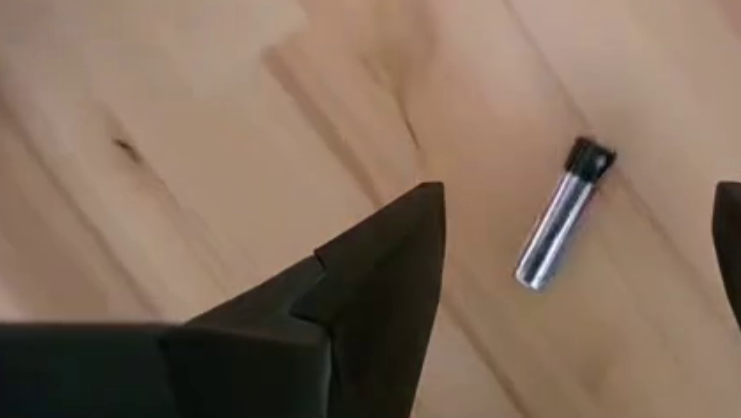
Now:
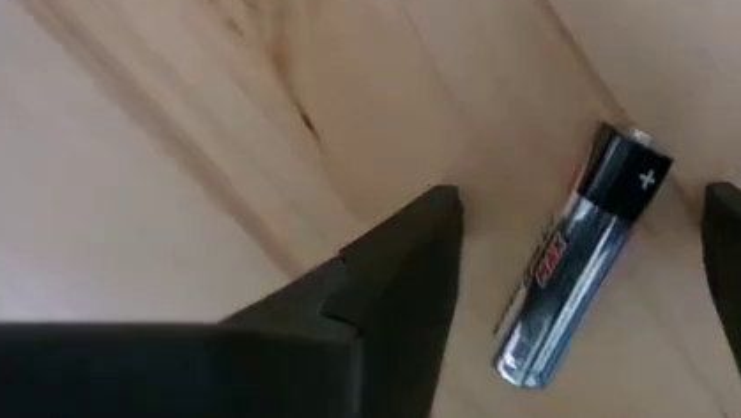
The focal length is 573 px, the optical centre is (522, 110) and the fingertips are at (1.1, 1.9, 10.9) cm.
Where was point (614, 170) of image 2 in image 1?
[583, 154]
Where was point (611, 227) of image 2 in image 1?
[582, 189]
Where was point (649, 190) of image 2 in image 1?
[602, 168]
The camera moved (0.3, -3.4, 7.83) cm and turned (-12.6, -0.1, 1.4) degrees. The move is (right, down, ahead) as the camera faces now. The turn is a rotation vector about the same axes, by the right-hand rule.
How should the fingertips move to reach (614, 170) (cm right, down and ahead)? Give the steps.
In image 1: (583, 154)
Lens distortion: small
Without the rotation = (583, 154) rotated by (12.6, 0.1, -1.4) degrees = (584, 26)
Parallax in y = 26 - 170 = -144 px
Pixels from centre = 26 - 110 = -84 px
Depth = (focal length * move down - pixels from centre * move ahead) / parallax = (573 * (-3.4) - (-84) * 7.83) / (-144) = (-1948.2 - (-657.72)) / (-144) = -1290.48 / (-144) = 9.0 cm
Right of the camera = (x - centre x) * depth / focal length = (614 - 522) * 9.0 / 573 = 1.4 cm
Down from the camera = (y - centre y) * depth / focal length = (170 - 110) * 9.0 / 573 = 0.9 cm
From the fingertips = (right, down, depth) - fingertips = (1.4, 0.9, 9.0) - (1.1, 1.9, 10.9) = (0.3, -1.0, -1.9) cm
Is that point where the fingertips would close? maybe
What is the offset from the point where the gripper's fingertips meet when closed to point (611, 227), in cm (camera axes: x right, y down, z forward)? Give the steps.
In image 1: (582, 189)
Lens distortion: small
Without the rotation = (582, 189) rotated by (12.6, 0.1, -1.4) degrees = (583, 61)
Parallax in y = 61 - 227 = -166 px
Pixels from centre = 61 - 110 = -49 px
Depth = (focal length * move down - pixels from centre * move ahead) / parallax = (573 * (-3.4) - (-49) * 7.83) / (-166) = (-1948.2 - (-383.67)) / (-166) = -1564.53 / (-166) = 9.4 cm
Right of the camera = (x - centre x) * depth / focal length = (611 - 522) * 9.4 / 573 = 1.5 cm
Down from the camera = (y - centre y) * depth / focal length = (227 - 110) * 9.4 / 573 = 1.9 cm
From the fingertips = (right, down, depth) - fingertips = (1.5, 1.9, 9.4) - (1.1, 1.9, 10.9) = (0.4, 0.0, -1.5) cm
Is that point where the fingertips would close? yes
